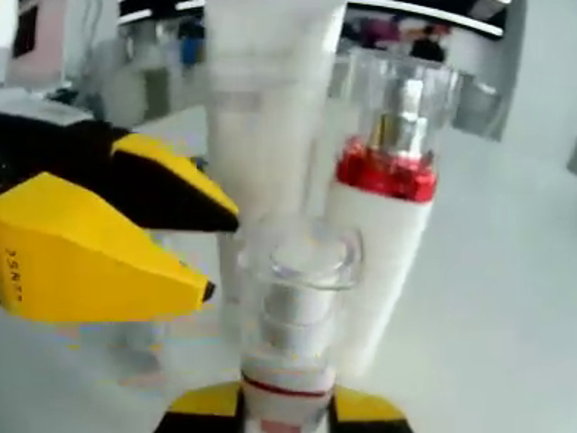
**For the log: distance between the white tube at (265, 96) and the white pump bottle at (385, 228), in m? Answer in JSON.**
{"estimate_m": 0.067}

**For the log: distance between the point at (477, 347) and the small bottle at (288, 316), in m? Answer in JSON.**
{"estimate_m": 0.188}

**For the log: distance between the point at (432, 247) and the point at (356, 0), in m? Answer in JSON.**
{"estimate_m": 4.906}

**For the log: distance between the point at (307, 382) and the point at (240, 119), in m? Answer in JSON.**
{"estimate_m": 0.099}

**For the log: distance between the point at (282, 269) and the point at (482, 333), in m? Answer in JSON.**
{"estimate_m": 0.205}

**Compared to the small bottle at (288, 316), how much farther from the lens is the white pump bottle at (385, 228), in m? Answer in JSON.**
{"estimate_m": 0.035}

